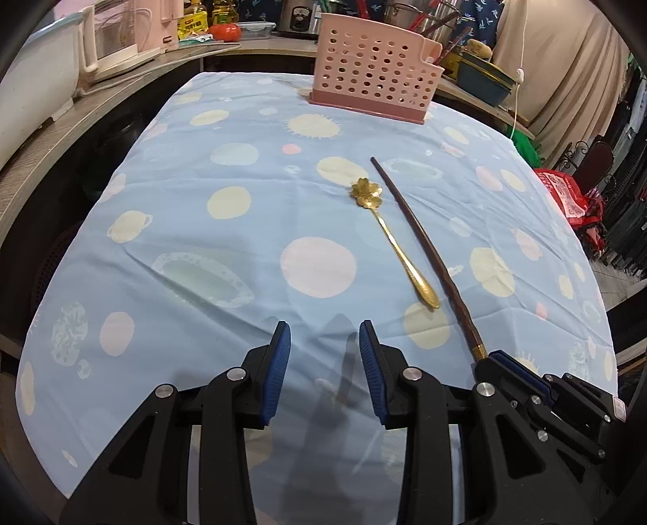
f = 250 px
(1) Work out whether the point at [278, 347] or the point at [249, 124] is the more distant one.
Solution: point at [249, 124]
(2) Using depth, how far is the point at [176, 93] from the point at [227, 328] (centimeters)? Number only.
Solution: 42.6
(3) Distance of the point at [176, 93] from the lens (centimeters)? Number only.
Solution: 30.2
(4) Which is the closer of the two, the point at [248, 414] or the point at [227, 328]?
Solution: point at [248, 414]
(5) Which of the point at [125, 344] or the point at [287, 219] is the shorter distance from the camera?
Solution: point at [125, 344]
